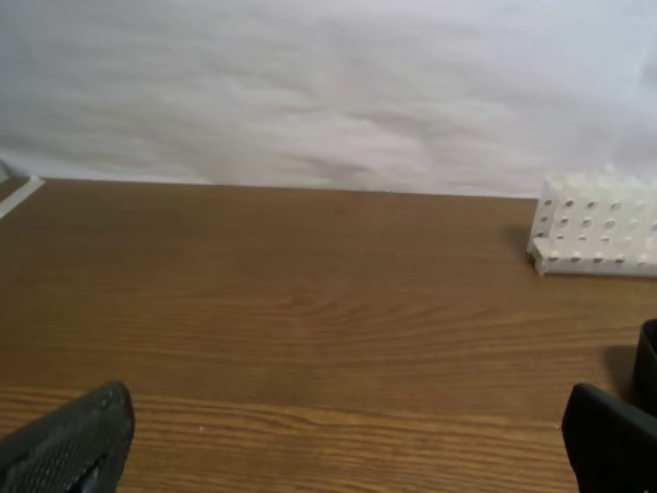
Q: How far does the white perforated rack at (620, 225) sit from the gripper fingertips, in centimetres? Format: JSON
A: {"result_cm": 43.4}
